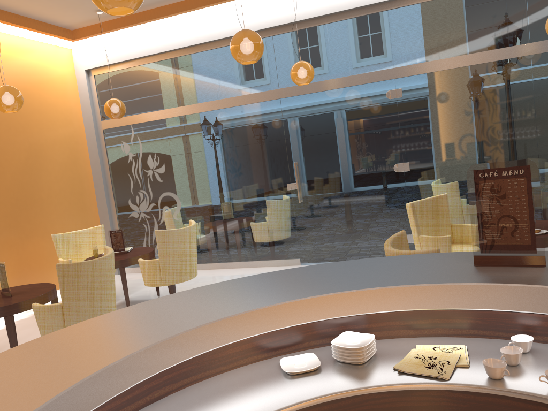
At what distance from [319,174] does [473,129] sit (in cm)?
213

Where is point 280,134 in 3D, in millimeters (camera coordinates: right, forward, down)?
(99, 7014, -1056)

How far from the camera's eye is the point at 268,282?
2.10 m

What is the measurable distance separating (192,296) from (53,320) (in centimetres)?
252

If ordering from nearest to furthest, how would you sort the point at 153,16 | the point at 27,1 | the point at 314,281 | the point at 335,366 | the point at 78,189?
the point at 335,366 < the point at 314,281 < the point at 27,1 < the point at 153,16 < the point at 78,189

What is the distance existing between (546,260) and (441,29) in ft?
16.5

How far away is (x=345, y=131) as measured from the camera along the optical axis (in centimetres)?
670

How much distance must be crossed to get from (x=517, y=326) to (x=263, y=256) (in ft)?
18.5

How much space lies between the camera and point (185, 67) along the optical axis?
24.2 ft

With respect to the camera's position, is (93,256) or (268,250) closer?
(93,256)

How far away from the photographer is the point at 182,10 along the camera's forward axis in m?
6.69

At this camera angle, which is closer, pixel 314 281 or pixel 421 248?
pixel 314 281

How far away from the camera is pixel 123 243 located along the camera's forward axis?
6080 mm

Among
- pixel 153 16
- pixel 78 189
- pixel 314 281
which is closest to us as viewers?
pixel 314 281

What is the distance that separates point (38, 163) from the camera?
23.1ft

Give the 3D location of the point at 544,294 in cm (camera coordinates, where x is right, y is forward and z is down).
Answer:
(91, 160, 30)

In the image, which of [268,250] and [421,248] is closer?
[421,248]

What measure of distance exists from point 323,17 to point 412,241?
11.0ft

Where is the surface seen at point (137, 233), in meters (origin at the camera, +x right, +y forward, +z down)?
(-2.33, 8.07, 0.48)

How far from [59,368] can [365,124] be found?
5.75m

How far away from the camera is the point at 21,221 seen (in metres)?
6.67

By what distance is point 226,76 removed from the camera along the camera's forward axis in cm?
717

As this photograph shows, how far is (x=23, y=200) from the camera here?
6735 millimetres
